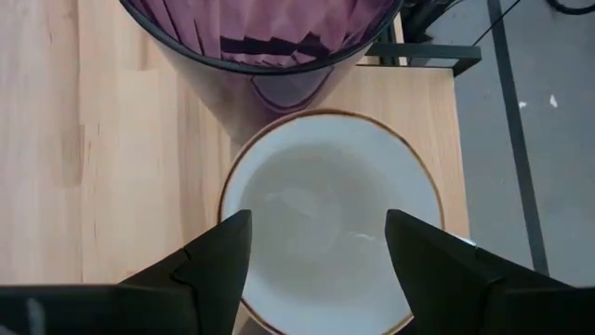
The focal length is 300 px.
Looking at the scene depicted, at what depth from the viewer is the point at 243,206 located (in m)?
0.113

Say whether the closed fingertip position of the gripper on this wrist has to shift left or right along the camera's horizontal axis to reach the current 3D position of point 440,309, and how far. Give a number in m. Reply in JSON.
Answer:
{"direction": "right", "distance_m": 0.026}

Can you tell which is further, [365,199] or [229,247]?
[365,199]

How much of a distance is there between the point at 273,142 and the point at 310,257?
0.152 ft

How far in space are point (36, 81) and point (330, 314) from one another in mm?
434

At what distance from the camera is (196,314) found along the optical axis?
2.39 inches

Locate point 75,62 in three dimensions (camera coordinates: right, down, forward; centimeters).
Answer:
(-26.9, -13.1, 36.7)

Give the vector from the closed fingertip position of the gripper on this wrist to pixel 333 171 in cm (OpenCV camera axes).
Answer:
(0.4, -1.8, 1.3)

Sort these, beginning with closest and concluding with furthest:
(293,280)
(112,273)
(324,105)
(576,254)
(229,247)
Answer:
(229,247)
(293,280)
(324,105)
(112,273)
(576,254)

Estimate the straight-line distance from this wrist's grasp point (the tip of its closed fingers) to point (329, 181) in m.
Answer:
0.019

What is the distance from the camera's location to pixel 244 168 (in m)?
0.115

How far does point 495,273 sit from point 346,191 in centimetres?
6.4

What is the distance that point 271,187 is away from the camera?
117 millimetres

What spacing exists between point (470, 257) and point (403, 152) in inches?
2.47

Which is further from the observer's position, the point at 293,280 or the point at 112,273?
the point at 112,273

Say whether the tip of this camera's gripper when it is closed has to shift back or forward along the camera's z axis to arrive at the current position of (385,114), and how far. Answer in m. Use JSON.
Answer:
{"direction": "forward", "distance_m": 0.151}

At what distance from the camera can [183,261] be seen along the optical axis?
67 mm

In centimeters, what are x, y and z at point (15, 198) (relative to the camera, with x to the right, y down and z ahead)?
(-31.7, 3.3, 33.9)

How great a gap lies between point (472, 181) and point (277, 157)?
4.789ft

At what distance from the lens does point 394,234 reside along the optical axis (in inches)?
3.95

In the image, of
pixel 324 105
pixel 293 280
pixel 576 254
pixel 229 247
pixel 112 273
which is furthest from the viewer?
pixel 576 254

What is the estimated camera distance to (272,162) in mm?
118

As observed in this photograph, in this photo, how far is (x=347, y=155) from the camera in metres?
0.123

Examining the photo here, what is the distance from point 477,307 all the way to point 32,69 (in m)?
0.484

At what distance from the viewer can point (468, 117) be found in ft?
4.497

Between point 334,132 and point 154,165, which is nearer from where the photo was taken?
point 334,132

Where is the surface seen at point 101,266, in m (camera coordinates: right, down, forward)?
(-0.222, 0.111, 0.343)
